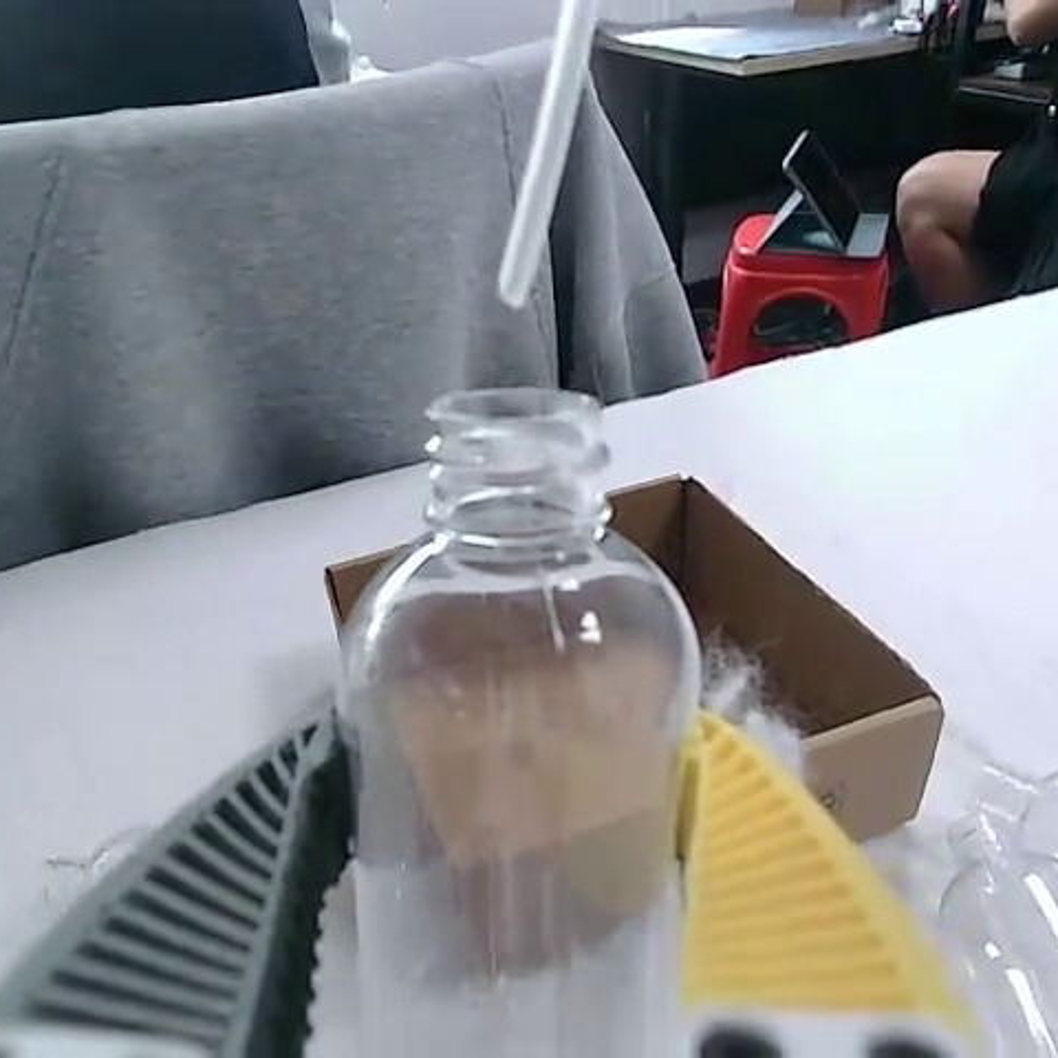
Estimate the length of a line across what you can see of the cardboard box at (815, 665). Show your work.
Actual size: about 13.7 cm
Endpoints: (675, 478), (919, 803)
Size in the image = sqrt((919 - 675)^2 + (803 - 478)^2) = 406 px
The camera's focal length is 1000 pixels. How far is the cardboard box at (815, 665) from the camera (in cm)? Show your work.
Depth = focal length * actual size / size in the image = 1000 * 13.7 / 406 = 33.7 cm
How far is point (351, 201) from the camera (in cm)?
48.7
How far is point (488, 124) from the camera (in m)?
0.513
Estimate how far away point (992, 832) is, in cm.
30.0
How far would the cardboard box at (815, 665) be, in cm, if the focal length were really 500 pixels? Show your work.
Depth = focal length * actual size / size in the image = 500 * 13.7 / 406 = 16.9 cm
